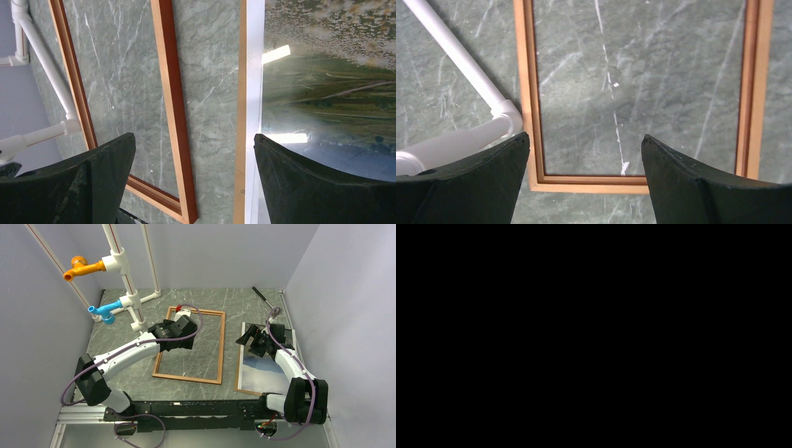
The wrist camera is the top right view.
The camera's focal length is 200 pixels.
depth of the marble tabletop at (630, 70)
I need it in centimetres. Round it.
about 29 cm

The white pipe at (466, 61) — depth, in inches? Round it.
about 12 in

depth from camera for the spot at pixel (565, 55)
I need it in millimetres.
about 301 mm

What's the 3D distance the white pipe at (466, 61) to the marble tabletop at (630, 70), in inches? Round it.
about 10 in

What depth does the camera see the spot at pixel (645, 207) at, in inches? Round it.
about 13 in

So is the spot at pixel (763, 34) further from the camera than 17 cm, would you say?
yes

